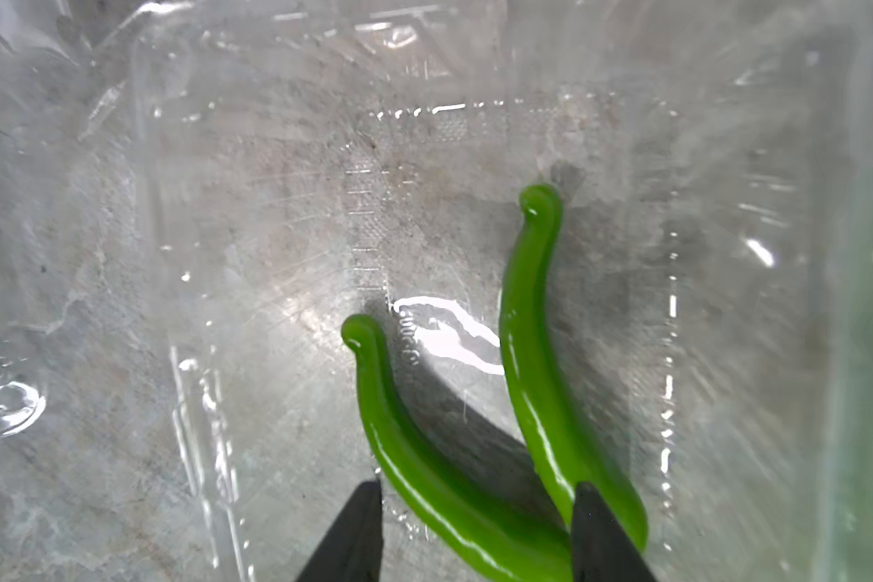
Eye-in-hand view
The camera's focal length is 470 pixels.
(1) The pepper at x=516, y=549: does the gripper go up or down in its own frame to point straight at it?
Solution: The gripper should go down.
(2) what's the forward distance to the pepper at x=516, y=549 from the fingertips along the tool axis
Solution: About 2.2 centimetres along the axis.
